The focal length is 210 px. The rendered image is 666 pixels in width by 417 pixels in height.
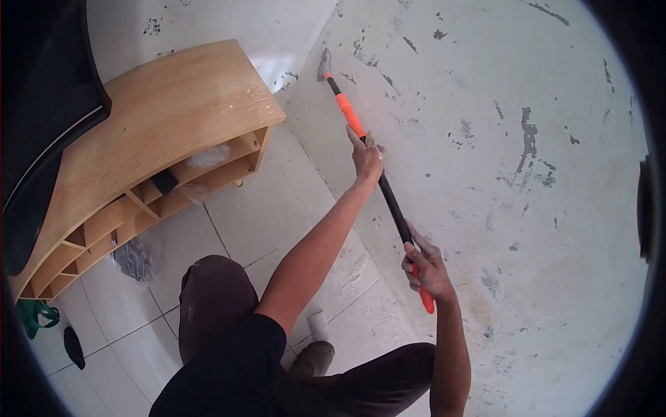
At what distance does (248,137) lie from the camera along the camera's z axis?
45.1cm

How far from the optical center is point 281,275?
32.4cm

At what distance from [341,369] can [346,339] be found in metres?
0.119

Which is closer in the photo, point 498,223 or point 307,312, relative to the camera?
point 498,223

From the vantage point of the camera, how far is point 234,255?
1.983 ft

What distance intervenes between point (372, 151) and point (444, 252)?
1.143ft

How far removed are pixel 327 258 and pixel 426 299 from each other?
0.734 ft

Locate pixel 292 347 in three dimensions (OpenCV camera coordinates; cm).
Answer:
(-12.0, 45.0, 58.5)

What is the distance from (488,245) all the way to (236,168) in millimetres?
673

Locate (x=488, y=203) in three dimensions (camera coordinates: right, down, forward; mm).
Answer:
(350, -13, 372)

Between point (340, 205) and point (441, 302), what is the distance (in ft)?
0.898

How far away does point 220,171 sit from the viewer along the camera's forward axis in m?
0.501

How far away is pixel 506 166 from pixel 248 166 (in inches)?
24.52

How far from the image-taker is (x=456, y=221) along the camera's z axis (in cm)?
46.6

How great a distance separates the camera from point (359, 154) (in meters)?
0.431

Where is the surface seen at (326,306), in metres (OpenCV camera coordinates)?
(-0.010, 0.326, 0.668)

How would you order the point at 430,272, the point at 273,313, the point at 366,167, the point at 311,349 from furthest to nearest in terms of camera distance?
1. the point at 311,349
2. the point at 366,167
3. the point at 430,272
4. the point at 273,313

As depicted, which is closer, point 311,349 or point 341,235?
point 341,235

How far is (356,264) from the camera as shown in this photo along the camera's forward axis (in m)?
0.767

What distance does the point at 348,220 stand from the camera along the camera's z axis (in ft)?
1.295

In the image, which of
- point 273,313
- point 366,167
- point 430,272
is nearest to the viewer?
point 273,313

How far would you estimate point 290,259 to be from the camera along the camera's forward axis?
33.9 centimetres
